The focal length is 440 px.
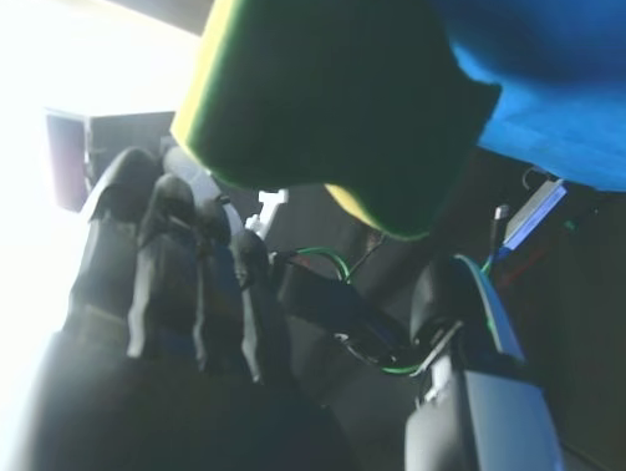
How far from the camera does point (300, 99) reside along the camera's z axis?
11.7 cm

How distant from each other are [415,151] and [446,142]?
14 mm

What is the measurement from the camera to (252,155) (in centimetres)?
11.8

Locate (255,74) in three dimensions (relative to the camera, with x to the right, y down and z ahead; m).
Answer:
(-0.014, -0.040, 0.110)

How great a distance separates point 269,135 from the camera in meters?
0.12

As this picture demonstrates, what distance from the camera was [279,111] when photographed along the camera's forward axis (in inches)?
4.57

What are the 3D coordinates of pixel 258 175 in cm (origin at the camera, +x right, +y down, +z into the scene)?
(-1.5, -1.6, 12.1)

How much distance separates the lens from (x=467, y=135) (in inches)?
5.98

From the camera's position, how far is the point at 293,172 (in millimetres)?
125

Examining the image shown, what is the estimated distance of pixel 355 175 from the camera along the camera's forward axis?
0.445ft

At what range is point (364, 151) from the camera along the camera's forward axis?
5.25 inches

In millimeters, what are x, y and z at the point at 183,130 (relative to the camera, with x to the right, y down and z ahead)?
(-33, -27, 112)

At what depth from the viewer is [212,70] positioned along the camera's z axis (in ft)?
0.35
